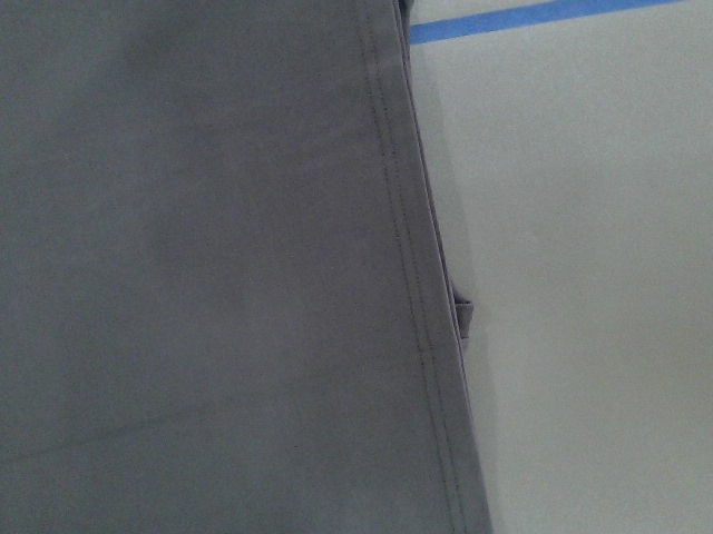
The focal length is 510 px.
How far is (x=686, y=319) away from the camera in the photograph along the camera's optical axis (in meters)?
0.256

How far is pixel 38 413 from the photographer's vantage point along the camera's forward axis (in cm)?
31.1

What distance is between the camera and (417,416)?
0.899ft

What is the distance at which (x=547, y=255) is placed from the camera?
265 mm

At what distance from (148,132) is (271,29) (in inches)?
3.58

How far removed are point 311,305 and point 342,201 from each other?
0.059 meters

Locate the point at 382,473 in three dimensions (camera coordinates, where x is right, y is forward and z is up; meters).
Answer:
(0.013, 0.278, -0.112)

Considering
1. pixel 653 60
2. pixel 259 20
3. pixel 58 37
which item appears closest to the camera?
pixel 653 60

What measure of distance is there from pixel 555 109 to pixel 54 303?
0.995 ft

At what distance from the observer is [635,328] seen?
260 mm

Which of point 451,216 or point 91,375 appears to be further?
point 91,375

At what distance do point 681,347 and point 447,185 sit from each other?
0.467 ft

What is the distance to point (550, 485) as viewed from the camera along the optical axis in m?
0.269

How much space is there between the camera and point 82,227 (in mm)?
303

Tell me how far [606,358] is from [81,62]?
13.16 inches

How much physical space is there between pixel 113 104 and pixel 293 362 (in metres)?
0.182

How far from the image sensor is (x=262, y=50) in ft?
0.923

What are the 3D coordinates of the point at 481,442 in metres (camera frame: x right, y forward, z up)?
(0.066, 0.274, -0.094)

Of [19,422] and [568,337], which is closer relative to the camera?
[568,337]

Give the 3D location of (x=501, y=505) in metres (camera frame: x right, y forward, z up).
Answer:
(0.076, 0.273, -0.128)

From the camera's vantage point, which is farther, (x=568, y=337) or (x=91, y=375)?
(x=91, y=375)

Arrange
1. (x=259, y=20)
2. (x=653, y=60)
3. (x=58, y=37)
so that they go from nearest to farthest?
(x=653, y=60) → (x=259, y=20) → (x=58, y=37)

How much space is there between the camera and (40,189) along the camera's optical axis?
0.307 meters
